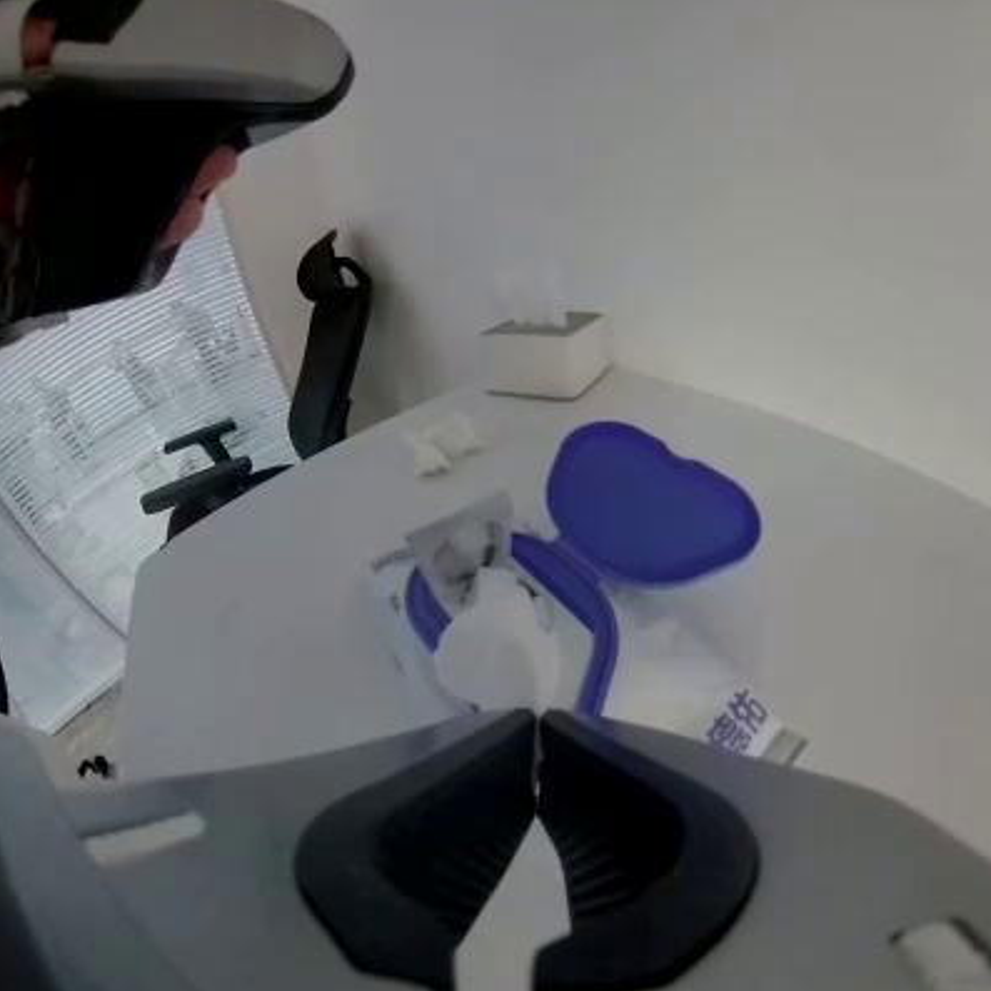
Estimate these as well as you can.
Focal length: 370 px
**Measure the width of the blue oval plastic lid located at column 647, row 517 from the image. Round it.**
Best guess: 10 cm.

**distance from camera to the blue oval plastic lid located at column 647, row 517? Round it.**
Maybe 17 cm.

